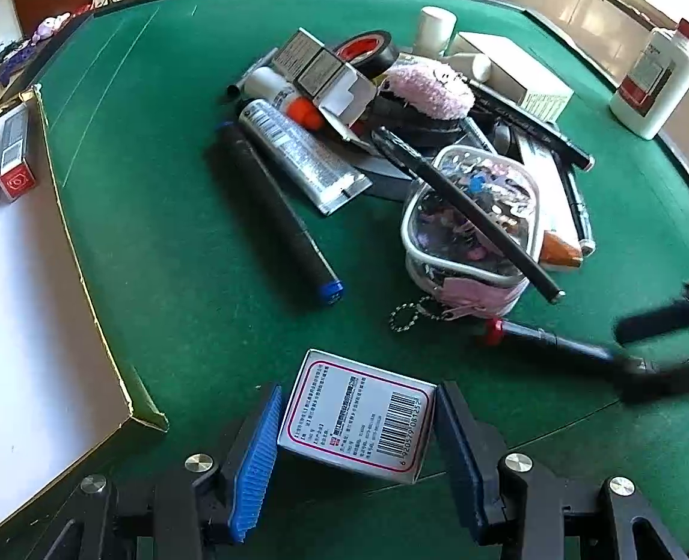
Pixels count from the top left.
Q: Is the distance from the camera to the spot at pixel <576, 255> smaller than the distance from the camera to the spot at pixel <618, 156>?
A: yes
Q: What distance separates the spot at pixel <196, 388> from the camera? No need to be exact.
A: roughly 6 inches
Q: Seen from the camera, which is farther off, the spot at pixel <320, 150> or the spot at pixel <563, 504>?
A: the spot at pixel <320, 150>
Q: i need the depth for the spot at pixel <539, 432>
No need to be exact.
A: roughly 6 inches
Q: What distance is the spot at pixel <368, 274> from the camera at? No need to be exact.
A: roughly 7 inches
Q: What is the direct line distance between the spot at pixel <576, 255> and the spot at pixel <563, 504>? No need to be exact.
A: roughly 6 inches
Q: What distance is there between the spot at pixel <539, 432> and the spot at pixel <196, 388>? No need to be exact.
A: roughly 6 inches
